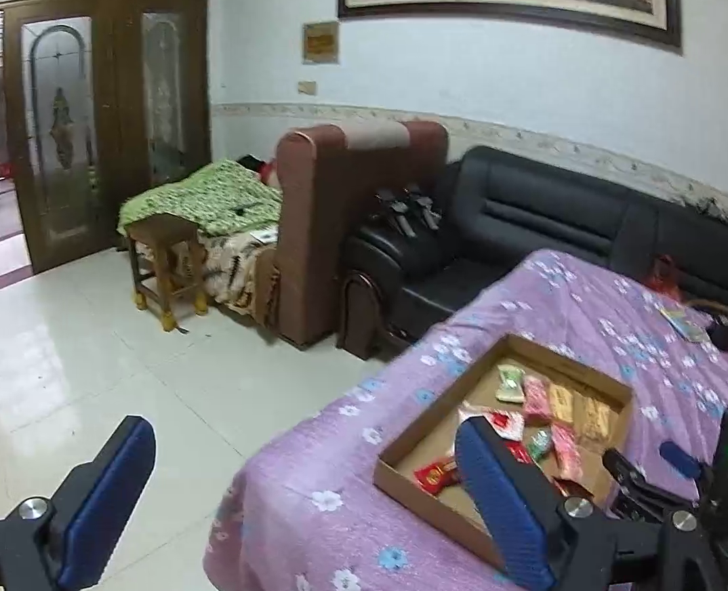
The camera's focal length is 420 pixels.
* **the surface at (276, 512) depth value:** 32 centimeters
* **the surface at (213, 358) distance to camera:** 167 centimeters
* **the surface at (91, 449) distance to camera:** 114 centimeters
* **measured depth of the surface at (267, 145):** 283 centimeters
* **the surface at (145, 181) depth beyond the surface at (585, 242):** 119 centimeters
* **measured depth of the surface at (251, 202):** 218 centimeters
